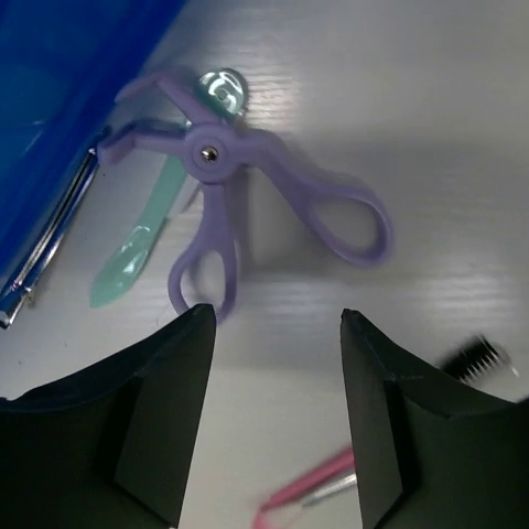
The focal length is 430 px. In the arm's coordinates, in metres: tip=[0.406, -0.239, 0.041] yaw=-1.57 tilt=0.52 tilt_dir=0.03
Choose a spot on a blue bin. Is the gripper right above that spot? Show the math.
Blue bin: at (33, 71)
Going straight down, the gripper lands at: (277, 292)
Error right in the image ≈ -0.051 m
Error up in the image ≈ 0.076 m
Image right, in the arm's axes = (cos(yaw), sin(yaw)) = (cos(-1.57), sin(-1.57)) = (0.001, -1.000)
Image up, in the arm's axes = (-sin(yaw), cos(yaw)) = (1.000, 0.001)
Move = error right * image right + error up * image up = -0.051 * (0.001, -1.000) + 0.076 * (1.000, 0.001) = (0.076, 0.051) m
Goal = tip + move = (0.406, -0.239) + (0.076, 0.051) = (0.482, -0.188) m
Length of the move = sqrt(0.076^2 + 0.051^2) = 0.092 m
Lined up (within 0.02 m)? 0.092 >= 0.02, so no
